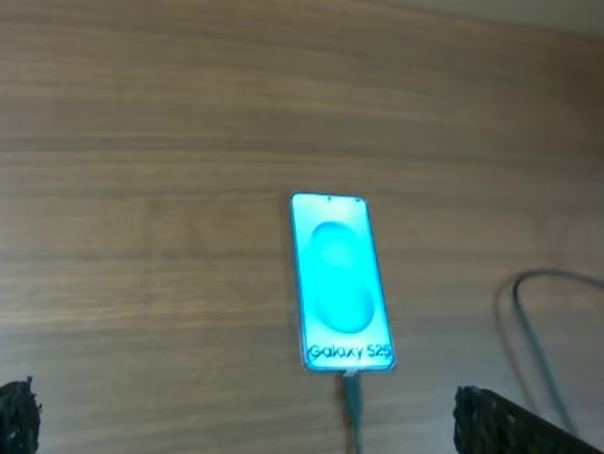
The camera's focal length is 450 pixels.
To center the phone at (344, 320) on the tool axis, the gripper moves 6.8 cm to the right and 12.4 cm down.
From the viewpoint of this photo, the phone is 33.8 cm away.
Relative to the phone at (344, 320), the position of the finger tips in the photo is lower.
